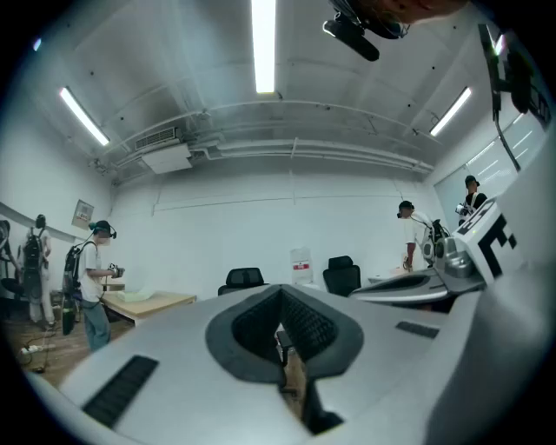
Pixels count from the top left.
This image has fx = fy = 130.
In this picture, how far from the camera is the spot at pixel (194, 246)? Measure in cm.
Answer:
167.8 cm or so.
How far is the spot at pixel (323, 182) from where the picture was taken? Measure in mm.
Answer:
Depth: 2097 mm.
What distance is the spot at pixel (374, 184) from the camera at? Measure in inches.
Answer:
About 85.2 in.
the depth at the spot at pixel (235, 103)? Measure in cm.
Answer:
Somewhere near 120.9 cm.
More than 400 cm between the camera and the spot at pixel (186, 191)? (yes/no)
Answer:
no
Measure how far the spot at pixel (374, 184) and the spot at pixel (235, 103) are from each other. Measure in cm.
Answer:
About 264.9 cm apart.
